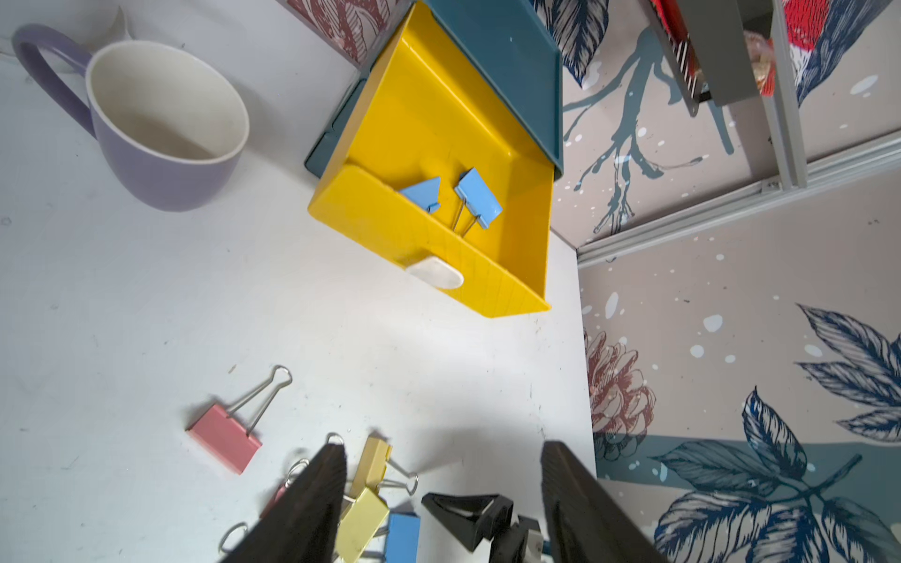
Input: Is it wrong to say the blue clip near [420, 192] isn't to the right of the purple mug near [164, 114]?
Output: yes
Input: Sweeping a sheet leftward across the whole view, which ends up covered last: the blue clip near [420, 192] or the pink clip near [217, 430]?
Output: the pink clip
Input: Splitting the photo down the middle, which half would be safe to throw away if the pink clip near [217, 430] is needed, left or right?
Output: right
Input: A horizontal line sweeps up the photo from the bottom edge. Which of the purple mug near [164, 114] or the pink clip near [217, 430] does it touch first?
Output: the pink clip
